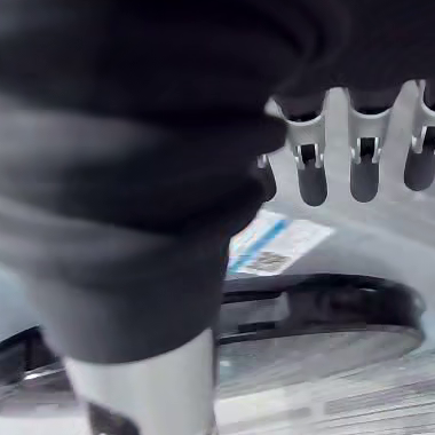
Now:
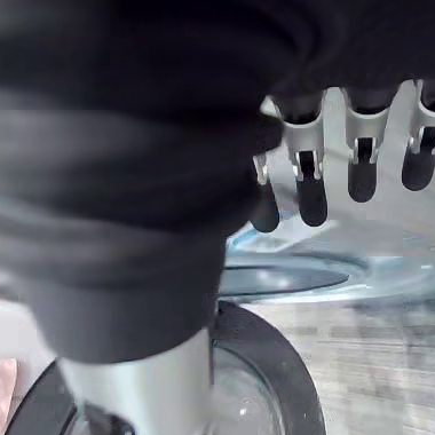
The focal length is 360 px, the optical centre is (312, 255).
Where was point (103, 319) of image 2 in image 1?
on the gripper
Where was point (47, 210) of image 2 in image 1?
on the gripper
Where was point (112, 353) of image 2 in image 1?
on the gripper
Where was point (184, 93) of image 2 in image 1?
on the gripper
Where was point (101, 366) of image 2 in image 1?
on the gripper
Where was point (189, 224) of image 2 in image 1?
on the gripper
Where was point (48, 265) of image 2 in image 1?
on the gripper
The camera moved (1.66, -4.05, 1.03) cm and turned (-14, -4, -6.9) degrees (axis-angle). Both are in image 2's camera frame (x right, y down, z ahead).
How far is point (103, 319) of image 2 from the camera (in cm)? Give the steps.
Match in image 1: it moves with the camera, so can't triangulate
Depth by eye ≈ 6.4 cm
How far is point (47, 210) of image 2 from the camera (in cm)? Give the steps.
Match in image 1: it moves with the camera, so can't triangulate
Depth by eye ≈ 5.2 cm
